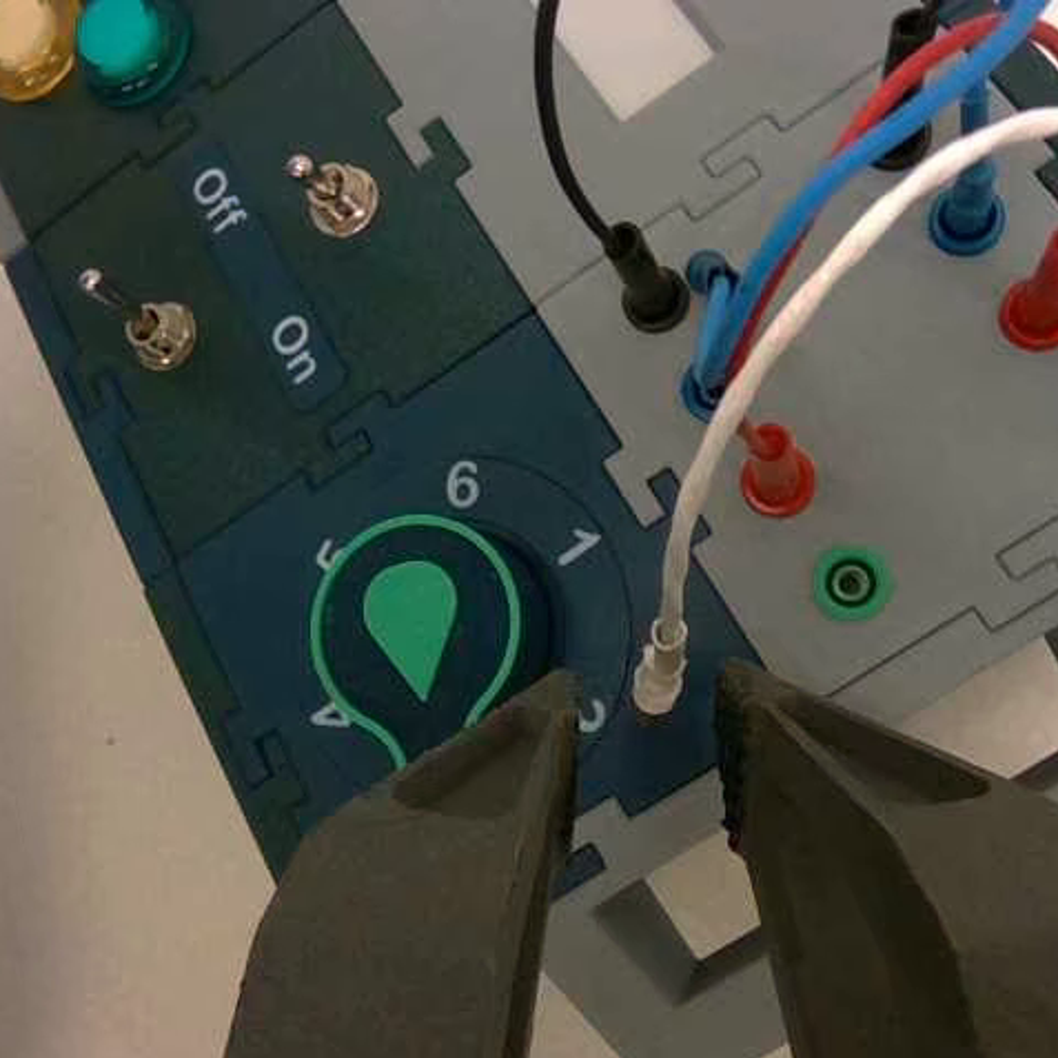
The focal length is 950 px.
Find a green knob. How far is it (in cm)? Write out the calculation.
Position in the image: (415, 628)
Edge pixels: (326, 695), (512, 558)
Apparent size = sqrt((512 - 326)**2 + (695 - 558)**2) = 231 px
Physical size ~ 4.3 cm
Depth = focal length * physical size / apparent size = 950 * 4.3 / 231 = 17.7 cm
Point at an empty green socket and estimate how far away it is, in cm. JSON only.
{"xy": [855, 582], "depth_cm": 17.4}
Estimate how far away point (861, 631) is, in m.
0.17
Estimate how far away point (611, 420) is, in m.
0.19
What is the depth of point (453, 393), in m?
0.20
